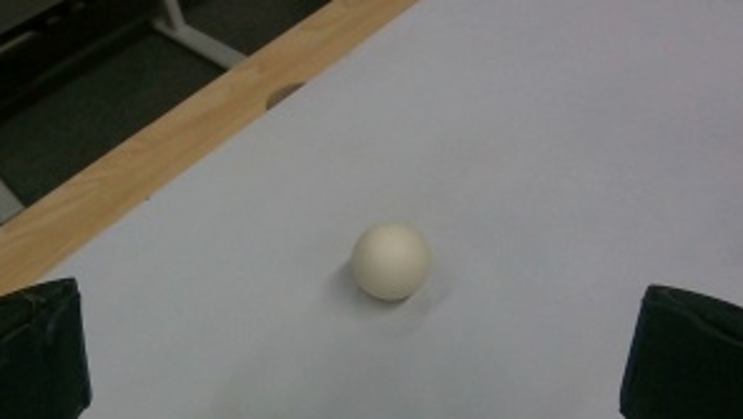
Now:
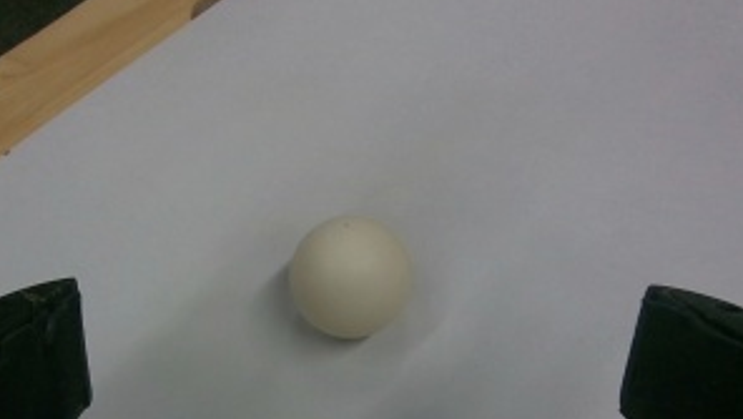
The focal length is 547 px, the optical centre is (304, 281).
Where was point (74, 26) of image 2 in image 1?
[181, 116]
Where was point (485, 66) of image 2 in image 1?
[479, 133]
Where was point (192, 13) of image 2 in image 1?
[267, 105]
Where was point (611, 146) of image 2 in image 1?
[566, 181]
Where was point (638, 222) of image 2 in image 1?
[585, 227]
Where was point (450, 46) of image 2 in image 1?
[454, 120]
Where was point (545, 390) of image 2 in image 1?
[522, 330]
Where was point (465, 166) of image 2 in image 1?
[466, 197]
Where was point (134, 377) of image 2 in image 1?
[247, 333]
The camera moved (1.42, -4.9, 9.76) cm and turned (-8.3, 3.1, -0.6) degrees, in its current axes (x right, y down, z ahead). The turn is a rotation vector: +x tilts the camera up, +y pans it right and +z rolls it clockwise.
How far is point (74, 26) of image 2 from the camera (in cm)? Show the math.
In image 1: (181, 116)
Lens distortion: small
With the camera's turn undone = (181, 116) rotated by (8.3, -3.1, 0.6) degrees = (144, 20)
Disparity in x = 144 - 74 = 70 px
Pixels from centre = 144 - 304 = -160 px
Depth = (focal length * move right - pixels from centre * move ahead) / disparity = (547 * 1.42 - (-160) * 9.76) / 70 = (776.74 - (-1561.6)) / 70 = 2338.34 / 70 = 33.4 cm
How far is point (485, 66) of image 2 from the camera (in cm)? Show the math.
In image 1: (479, 133)
Lens distortion: small
With the camera's turn undone = (479, 133) rotated by (8.3, -3.1, 0.6) degrees = (457, 49)
Disparity in x = 457 - 485 = -28 px
Pixels from centre = 457 - 304 = 153 px
Depth = (focal length * move right - pixels from centre * move ahead) / disparity = (547 * 1.42 - 153 * 9.76) / (-28) = (776.74 - 1493.28) / (-28) = -716.54 / (-28) = 25.6 cm
